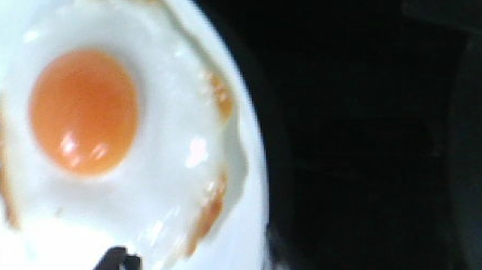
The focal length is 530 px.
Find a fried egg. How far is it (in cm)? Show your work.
Position in the image: (114, 136)
Edges: (25, 34), (195, 248)
Size in pixels = √((195 - 25)² + (248 - 34)²) = 273 px
Actual size ≈ 9.9 cm
Depth = focal length · actual size / size in pixels = 530 · 9.9 / 273 = 19.2 cm
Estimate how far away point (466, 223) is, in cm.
14.6
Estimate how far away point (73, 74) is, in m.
0.182
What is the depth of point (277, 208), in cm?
17.5
